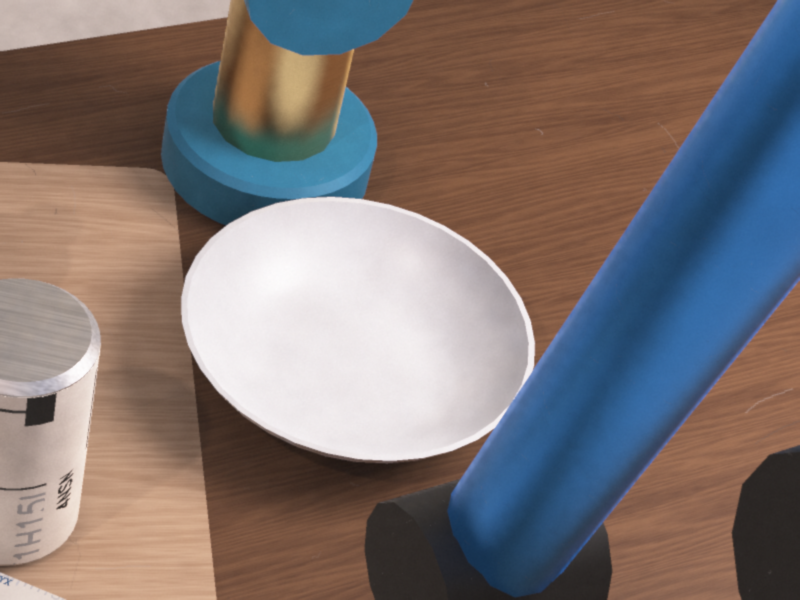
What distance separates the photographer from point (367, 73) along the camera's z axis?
1.20m

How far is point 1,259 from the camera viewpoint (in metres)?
1.04

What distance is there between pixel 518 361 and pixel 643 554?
113mm

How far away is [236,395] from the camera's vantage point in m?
0.98

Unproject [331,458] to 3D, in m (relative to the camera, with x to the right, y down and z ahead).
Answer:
(-0.033, 0.076, 0.993)

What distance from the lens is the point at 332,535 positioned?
96.1 cm

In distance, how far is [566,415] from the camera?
65.0cm

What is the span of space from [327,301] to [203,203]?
8.6 cm

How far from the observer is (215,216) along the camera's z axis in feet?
3.55

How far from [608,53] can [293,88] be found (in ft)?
0.93

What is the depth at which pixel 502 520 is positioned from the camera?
70.4cm

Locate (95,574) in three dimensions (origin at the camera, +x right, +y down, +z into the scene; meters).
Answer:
(-0.136, 0.122, 0.919)

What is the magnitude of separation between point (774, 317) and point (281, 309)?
27.4 cm

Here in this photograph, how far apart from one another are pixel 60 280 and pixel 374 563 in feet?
1.08

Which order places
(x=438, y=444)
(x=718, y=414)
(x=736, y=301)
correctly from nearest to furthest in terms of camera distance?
(x=736, y=301) → (x=438, y=444) → (x=718, y=414)

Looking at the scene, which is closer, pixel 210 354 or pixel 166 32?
pixel 210 354

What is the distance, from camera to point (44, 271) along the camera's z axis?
1.04m

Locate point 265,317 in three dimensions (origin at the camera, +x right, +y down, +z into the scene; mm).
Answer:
(-68, 9, 1043)

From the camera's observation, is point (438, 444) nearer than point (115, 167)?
Yes

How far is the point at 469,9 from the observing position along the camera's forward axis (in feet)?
4.15

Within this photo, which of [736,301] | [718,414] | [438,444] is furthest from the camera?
[718,414]

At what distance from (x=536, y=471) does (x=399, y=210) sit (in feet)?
1.34
